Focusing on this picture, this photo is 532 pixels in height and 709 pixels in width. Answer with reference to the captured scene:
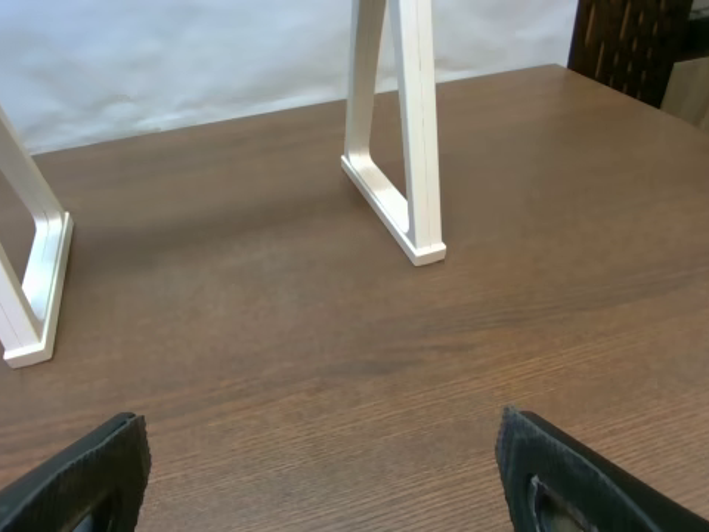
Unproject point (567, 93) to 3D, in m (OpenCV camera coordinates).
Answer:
(0.263, -0.213, 0.615)

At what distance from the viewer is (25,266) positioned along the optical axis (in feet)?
1.253

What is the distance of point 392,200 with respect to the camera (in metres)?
0.413

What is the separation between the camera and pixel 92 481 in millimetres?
76

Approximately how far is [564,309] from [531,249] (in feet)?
0.217

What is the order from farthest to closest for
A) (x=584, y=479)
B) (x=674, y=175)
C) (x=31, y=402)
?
(x=674, y=175)
(x=31, y=402)
(x=584, y=479)

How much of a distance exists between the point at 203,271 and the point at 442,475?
230mm

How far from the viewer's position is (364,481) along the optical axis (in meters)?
0.245

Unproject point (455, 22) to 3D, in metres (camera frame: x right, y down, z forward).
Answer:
(0.131, -0.317, 0.641)

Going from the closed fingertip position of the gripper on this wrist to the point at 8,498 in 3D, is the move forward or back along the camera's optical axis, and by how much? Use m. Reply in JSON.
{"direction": "back", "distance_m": 0.037}

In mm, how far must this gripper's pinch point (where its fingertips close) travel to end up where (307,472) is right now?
169

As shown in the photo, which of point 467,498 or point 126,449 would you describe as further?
point 467,498

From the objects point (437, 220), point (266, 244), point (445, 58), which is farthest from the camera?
point (445, 58)

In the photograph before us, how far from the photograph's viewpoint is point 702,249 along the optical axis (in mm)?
377

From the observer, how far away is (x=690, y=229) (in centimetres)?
39.5

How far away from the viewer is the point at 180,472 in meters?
0.249

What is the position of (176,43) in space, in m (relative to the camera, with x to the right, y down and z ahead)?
(-0.199, -0.248, 0.527)

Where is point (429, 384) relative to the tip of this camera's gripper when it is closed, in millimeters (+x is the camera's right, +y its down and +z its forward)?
(50, 39, 189)

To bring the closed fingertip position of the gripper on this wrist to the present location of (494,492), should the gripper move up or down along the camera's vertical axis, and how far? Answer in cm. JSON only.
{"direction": "down", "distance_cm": 8.0}

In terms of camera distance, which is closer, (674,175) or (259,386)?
(259,386)

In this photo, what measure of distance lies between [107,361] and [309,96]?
1.390 ft

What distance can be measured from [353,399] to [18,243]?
33.4cm

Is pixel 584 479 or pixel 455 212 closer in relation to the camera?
pixel 584 479

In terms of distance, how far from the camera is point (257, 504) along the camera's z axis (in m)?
0.235

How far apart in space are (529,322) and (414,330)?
75 millimetres

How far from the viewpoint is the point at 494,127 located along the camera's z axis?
21.53 inches

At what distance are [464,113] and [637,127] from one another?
182mm
